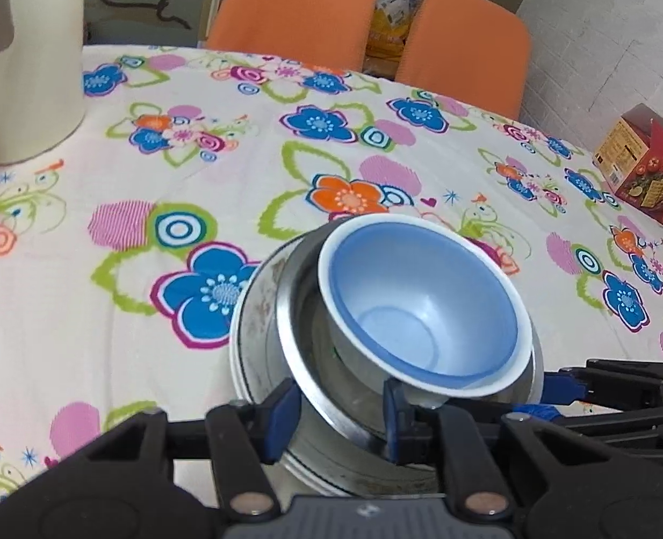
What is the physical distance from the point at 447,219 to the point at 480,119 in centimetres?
30.0

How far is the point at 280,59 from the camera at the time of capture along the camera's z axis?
0.507m

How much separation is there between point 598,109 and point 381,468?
110.3 cm

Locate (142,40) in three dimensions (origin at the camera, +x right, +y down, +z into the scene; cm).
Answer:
(-75.2, -88.3, 123.8)

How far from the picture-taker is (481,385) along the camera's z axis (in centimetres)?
15.8

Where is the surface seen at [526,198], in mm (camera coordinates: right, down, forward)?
(233, -88, 437)

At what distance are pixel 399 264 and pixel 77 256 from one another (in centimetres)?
21.4

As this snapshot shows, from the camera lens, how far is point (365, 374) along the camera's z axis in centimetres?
15.2

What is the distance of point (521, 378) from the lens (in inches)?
7.17

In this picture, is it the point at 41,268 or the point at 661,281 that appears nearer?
the point at 41,268

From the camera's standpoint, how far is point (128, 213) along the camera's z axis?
270 millimetres

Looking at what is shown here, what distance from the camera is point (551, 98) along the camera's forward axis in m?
1.021

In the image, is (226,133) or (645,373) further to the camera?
(226,133)

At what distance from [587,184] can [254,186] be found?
52.3 centimetres

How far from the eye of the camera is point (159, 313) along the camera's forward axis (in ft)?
0.750

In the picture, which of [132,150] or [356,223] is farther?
[132,150]

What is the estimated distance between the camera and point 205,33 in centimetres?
122.2
